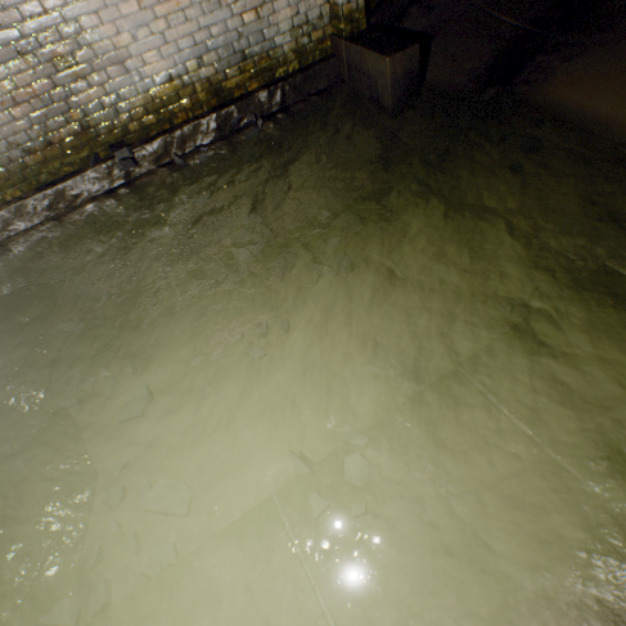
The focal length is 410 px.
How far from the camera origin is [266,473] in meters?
2.46

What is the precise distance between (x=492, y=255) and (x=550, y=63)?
1.89m

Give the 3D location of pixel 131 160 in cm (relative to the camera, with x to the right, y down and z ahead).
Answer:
(-154, -131, 340)

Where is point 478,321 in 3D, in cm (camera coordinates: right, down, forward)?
(110, 5, 274)

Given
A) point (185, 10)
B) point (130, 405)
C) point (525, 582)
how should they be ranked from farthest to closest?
point (185, 10) → point (130, 405) → point (525, 582)

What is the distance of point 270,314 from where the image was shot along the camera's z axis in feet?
10.2

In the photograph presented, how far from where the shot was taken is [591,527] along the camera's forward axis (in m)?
1.78

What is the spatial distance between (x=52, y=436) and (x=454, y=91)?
13.9ft

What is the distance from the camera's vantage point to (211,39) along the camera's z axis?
11.1 feet

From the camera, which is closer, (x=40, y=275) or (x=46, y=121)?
(x=46, y=121)

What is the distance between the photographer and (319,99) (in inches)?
158

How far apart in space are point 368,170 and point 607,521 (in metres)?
2.98

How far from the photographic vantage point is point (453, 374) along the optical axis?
2439mm

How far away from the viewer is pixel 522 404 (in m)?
2.25

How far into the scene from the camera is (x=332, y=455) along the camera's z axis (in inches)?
91.2

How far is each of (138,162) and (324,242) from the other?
191cm

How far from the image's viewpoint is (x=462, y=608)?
1.75 metres

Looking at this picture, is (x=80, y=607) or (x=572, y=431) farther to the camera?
(x=80, y=607)

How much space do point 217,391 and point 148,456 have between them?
0.56 m

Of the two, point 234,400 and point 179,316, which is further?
point 179,316

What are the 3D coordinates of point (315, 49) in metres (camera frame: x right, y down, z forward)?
(0.02, -2.64, 3.88)

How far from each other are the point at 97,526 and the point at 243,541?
95 centimetres

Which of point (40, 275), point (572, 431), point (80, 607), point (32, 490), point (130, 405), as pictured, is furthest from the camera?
point (40, 275)
